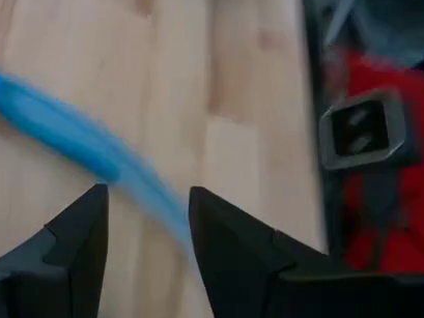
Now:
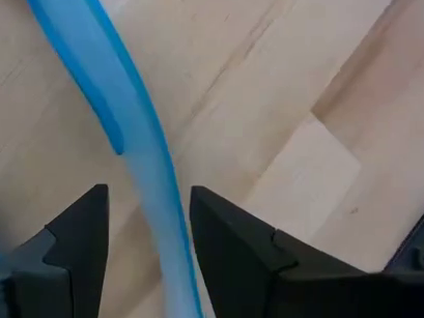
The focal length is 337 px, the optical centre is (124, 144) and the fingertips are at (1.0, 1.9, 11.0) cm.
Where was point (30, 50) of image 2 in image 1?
[20, 154]
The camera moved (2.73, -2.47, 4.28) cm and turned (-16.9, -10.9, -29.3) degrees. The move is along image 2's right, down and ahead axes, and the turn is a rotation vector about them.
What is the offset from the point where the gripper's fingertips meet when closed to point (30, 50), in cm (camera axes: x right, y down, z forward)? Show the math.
Match in image 1: (20, 154)
Lens distortion: small
With the camera's turn undone = (20, 154) rotated by (16.9, 10.9, 29.3) degrees = (115, 20)
Shift in x = 115 − 30 = 85 px
Pixels from centre = 115 − 124 = -9 px
Depth = (focal length × move right − pixels from centre × move ahead) / shift = (337 × 2.73 − (-9) × 4.28) / 85 = (920.01 − (-38.52)) / 85 = 958.53 / 85 = 11.3 cm
Right of the camera = (x − centre x) × depth / focal length = (30 − 124) × 11.3 / 337 = -3.2 cm
Down from the camera = (y − centre y) × depth / focal length = (50 − 144) × 11.3 / 337 = -3.2 cm
Offset = (right, down, depth) − fingertips = (-3.2, -3.2, 11.3) − (1.0, 1.9, 11.0) = (-4.2, -5.1, 0.3) cm
Between the fingers? no
